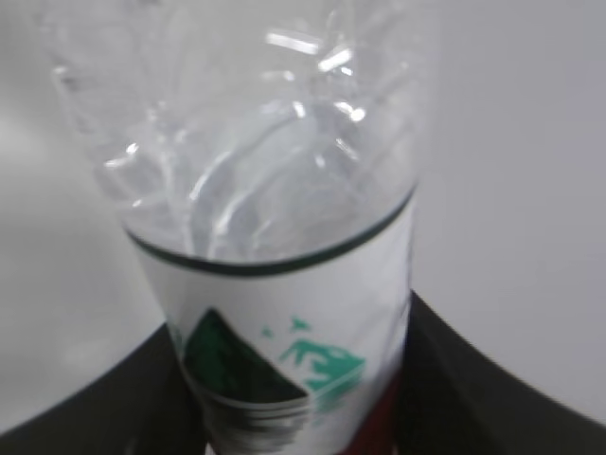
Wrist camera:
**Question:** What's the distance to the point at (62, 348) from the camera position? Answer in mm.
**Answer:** That's 251 millimeters.

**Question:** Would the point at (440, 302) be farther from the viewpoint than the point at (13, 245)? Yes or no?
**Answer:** yes

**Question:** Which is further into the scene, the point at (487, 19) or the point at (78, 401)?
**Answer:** It would be the point at (487, 19).

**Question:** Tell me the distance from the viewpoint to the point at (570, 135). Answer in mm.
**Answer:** I'd estimate 307 millimeters.

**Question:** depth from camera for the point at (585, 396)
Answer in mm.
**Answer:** Approximately 276 millimeters.

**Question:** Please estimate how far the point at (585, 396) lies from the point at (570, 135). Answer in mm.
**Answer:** The distance is about 162 millimeters.

